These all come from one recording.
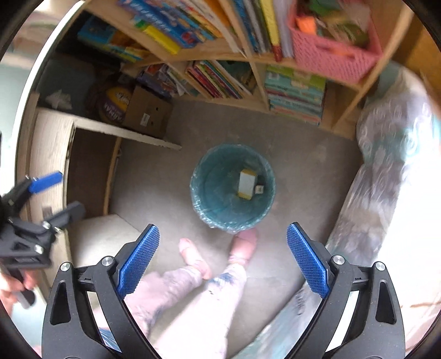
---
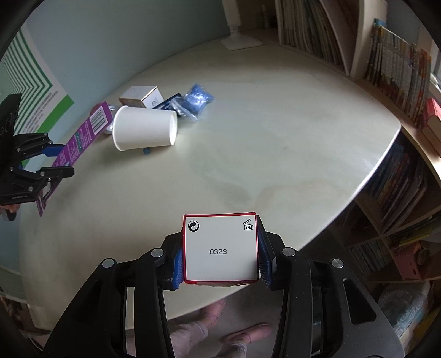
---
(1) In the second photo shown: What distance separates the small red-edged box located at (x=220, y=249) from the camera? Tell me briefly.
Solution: I'd estimate 0.081 m.
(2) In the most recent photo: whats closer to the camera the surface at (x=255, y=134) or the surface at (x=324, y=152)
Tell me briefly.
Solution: The surface at (x=324, y=152) is closer.
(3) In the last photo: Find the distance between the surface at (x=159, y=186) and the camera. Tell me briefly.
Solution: Its depth is about 0.224 m.
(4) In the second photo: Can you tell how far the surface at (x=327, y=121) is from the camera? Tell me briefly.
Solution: I'd estimate 0.219 m.
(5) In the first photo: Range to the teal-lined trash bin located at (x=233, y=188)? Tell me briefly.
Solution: Estimated at 0.662 m.
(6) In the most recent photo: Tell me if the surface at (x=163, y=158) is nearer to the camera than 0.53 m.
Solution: Yes
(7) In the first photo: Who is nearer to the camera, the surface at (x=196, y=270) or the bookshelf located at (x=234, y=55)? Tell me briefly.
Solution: The bookshelf located at (x=234, y=55), it seems.
